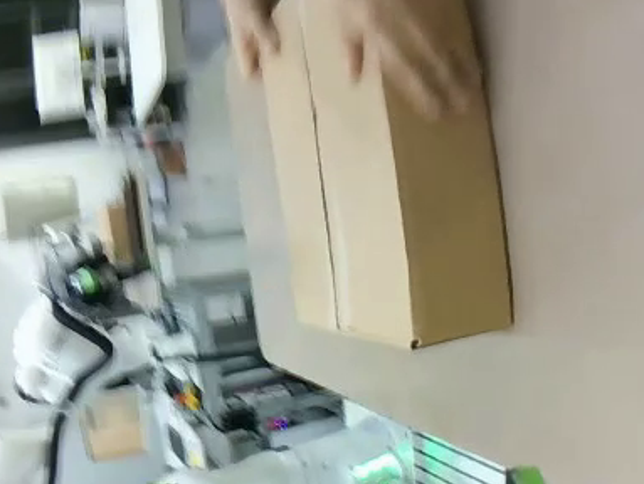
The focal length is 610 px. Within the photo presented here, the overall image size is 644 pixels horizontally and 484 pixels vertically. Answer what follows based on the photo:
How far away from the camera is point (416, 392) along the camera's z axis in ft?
2.14

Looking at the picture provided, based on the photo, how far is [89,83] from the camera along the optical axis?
15.726 ft

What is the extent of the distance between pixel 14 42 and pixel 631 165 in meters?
5.93

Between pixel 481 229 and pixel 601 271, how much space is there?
4.39 inches

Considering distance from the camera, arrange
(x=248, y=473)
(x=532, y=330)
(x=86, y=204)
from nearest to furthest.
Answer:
(x=532, y=330)
(x=248, y=473)
(x=86, y=204)

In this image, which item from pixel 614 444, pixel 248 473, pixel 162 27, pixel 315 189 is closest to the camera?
pixel 614 444

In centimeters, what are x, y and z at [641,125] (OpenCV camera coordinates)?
(20.8, -8.1, 35.8)

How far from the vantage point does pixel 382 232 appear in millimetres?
486

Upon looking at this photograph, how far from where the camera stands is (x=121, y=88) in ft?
16.00

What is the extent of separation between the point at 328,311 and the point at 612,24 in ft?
1.23

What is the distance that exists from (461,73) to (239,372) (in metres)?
2.33

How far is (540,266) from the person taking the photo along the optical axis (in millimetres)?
462

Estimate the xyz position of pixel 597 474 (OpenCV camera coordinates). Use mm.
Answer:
(216, 175, 415)

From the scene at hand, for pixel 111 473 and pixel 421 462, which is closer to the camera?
pixel 421 462

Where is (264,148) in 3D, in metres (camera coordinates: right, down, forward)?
(-0.094, -0.155, 0.998)

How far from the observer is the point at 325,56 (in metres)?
0.53

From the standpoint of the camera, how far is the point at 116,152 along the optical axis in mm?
5380

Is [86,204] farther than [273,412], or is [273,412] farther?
[86,204]

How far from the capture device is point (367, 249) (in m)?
0.51

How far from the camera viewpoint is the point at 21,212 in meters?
5.03

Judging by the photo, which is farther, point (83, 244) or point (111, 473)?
point (111, 473)

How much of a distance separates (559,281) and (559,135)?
0.367 ft

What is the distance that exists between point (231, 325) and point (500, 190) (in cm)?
226.0
